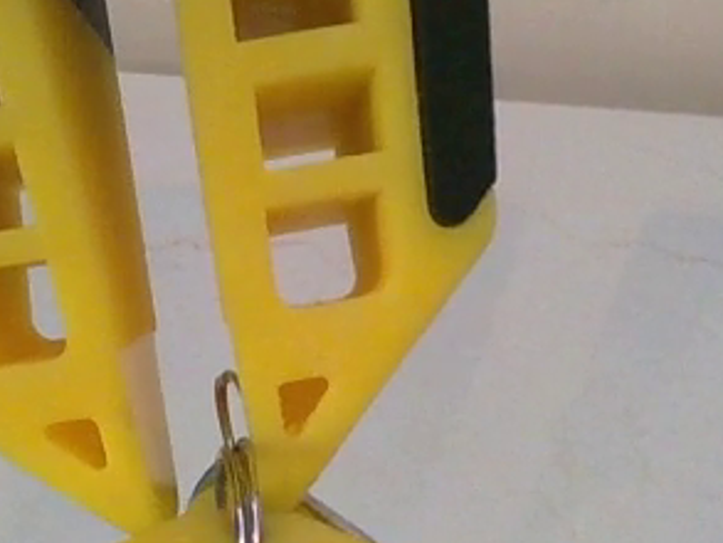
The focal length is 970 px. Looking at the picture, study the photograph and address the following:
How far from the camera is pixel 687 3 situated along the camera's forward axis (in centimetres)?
74.6

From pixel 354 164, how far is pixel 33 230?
1.12 inches

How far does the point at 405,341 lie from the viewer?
0.295ft

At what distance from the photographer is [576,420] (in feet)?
1.345

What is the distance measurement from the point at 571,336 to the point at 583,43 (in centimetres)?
35.6

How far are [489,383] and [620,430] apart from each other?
0.054 meters

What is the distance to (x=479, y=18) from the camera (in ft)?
0.263

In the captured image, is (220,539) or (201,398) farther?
(201,398)

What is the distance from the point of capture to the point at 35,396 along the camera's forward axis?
86 millimetres

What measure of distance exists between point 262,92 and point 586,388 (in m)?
0.371

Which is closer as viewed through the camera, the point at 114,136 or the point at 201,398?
the point at 114,136

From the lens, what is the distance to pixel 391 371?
0.091 m

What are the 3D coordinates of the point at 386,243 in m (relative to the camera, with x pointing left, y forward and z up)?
(-0.002, 0.087, 0.003)

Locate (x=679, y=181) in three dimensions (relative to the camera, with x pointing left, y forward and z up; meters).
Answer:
(-0.194, 0.623, 0.056)

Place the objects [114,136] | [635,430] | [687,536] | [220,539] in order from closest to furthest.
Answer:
[220,539] → [114,136] → [687,536] → [635,430]

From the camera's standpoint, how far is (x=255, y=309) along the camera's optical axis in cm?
8.6

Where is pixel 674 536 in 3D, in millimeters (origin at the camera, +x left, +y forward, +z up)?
(-111, 368, -94)

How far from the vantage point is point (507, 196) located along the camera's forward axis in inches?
22.18

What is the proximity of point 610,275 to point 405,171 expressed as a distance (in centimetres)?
44.4

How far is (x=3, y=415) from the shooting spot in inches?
3.40

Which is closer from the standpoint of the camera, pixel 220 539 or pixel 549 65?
pixel 220 539

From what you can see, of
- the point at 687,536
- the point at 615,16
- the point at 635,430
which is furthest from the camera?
the point at 615,16
